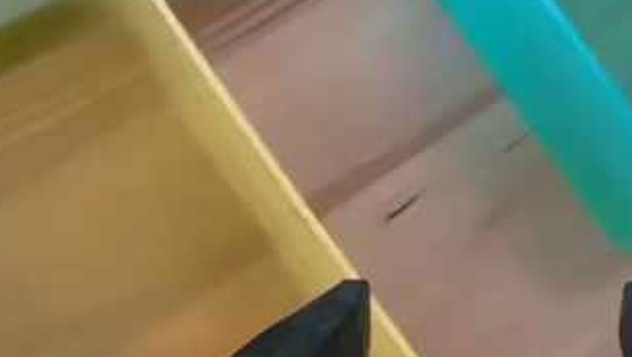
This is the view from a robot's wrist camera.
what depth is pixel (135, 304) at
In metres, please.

0.208 metres

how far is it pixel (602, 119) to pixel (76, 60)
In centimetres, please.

16.1 centimetres

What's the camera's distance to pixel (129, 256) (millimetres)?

212 millimetres

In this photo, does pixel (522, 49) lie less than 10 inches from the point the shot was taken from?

yes

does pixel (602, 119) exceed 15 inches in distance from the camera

no

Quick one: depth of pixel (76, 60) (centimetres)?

22.3 centimetres

